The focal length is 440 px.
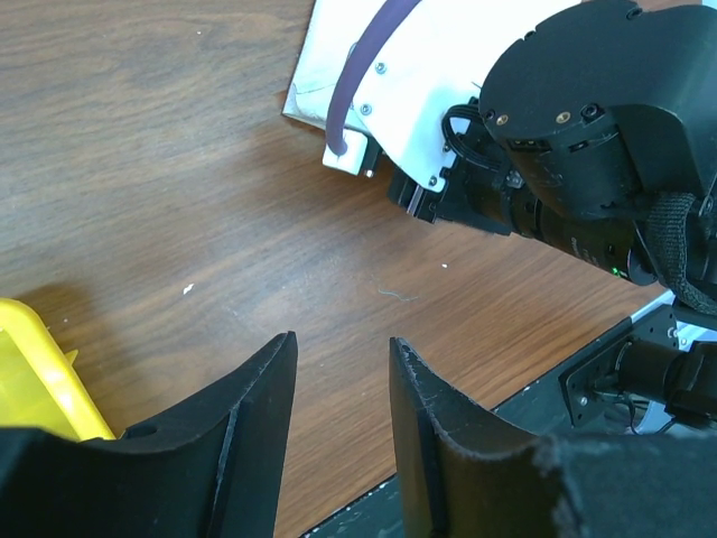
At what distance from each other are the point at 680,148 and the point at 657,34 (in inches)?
1.31

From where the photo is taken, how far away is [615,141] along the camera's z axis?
0.450ft

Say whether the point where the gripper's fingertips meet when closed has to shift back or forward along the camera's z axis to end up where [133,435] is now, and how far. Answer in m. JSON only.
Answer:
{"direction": "back", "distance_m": 0.080}

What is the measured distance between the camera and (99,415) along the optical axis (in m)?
0.230

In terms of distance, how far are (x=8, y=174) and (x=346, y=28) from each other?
9.38 inches

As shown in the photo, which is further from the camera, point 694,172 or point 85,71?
point 85,71

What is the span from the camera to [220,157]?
0.973 ft

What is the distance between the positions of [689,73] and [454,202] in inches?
5.71

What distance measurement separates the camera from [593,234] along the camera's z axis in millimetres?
192

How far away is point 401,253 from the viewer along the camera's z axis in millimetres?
370

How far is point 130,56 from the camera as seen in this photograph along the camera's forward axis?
0.872 ft

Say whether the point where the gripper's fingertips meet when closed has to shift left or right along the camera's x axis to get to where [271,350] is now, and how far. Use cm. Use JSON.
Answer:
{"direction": "left", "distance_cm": 1.9}

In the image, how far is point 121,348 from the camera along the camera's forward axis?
0.933 ft

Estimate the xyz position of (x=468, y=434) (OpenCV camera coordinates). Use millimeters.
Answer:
(17, 27, 72)

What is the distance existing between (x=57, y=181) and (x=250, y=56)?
5.73 inches

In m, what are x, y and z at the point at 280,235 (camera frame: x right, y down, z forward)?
(-0.063, -0.027, 0.322)

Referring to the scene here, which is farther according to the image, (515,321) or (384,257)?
(515,321)

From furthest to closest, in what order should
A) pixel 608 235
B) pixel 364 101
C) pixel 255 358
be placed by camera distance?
pixel 364 101 > pixel 608 235 > pixel 255 358

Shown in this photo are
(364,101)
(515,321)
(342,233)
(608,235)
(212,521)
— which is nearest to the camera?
(212,521)

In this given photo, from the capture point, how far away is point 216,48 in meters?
0.287

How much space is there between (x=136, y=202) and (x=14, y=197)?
0.207ft

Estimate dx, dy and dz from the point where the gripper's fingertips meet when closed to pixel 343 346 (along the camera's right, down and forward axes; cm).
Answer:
(-1.0, 3.6, 20.9)

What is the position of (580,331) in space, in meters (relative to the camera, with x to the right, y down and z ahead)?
(0.241, 0.066, 0.487)

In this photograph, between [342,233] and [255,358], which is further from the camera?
[342,233]

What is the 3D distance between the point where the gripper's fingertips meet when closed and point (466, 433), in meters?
0.080

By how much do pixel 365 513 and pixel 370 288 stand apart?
203mm

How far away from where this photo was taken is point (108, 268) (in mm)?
275
